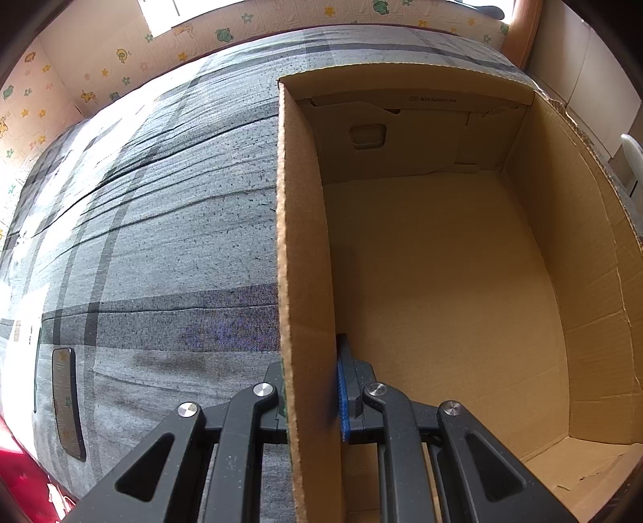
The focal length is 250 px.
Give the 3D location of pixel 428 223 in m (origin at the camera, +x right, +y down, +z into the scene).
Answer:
(0.094, -0.046, 0.191)

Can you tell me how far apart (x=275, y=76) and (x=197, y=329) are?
0.460 metres

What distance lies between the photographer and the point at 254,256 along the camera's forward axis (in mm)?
205

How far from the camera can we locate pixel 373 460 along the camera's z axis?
0.136 m

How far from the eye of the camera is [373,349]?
0.165 m

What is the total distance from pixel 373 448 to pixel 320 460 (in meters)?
0.102

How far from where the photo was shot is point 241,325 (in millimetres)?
182

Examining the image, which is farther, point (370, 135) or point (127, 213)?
point (127, 213)

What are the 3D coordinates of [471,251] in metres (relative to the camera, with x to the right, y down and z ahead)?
(0.128, -0.022, 0.177)

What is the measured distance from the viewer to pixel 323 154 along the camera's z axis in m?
0.185

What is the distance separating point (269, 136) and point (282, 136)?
20.9cm

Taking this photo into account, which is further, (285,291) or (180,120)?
(180,120)

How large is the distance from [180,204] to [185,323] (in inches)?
5.69

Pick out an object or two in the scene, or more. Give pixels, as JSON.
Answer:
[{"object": "flat dark phone", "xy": [68, 402]}]

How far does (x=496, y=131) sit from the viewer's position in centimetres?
15.2

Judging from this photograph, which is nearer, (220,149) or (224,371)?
(224,371)

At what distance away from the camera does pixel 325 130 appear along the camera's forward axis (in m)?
0.163

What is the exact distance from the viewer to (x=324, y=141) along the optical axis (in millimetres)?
172
